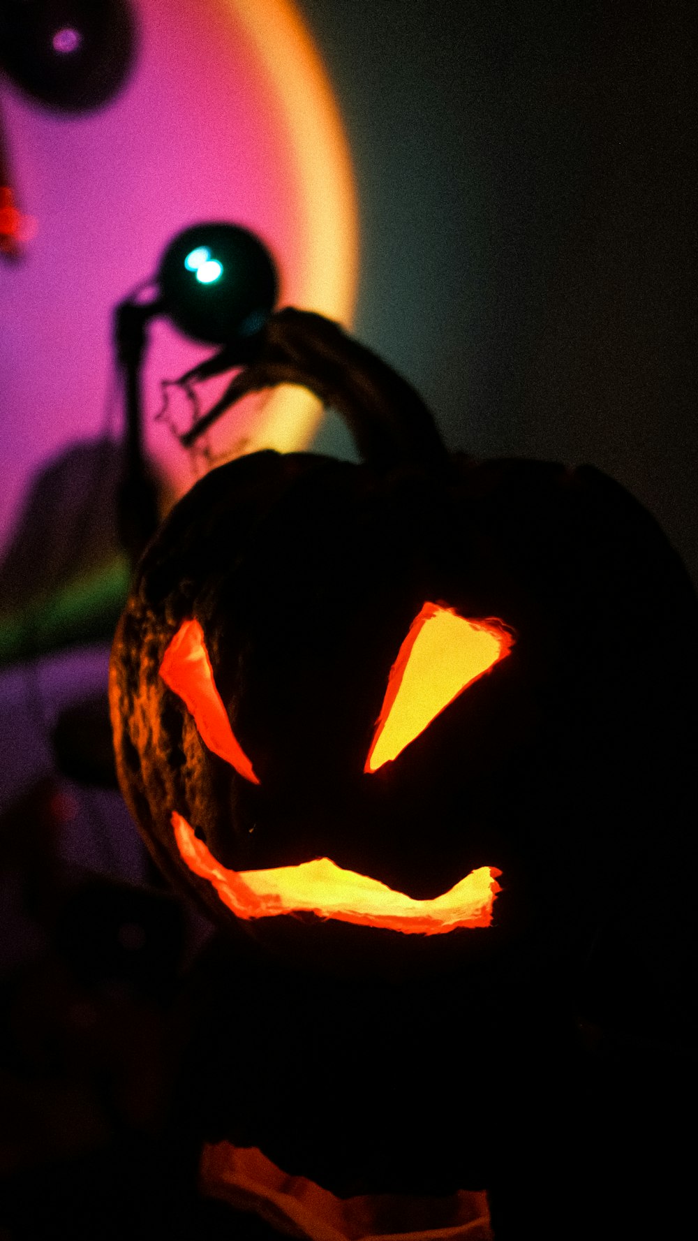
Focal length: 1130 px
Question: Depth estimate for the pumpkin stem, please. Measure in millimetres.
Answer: 466 millimeters

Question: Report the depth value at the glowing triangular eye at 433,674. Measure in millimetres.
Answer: 407 millimeters

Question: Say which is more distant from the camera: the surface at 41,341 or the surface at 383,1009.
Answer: the surface at 41,341

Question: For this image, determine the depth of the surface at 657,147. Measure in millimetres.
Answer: 485 millimeters

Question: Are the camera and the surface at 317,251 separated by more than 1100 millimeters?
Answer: no

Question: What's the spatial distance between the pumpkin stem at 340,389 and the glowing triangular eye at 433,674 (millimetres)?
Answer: 133 millimeters

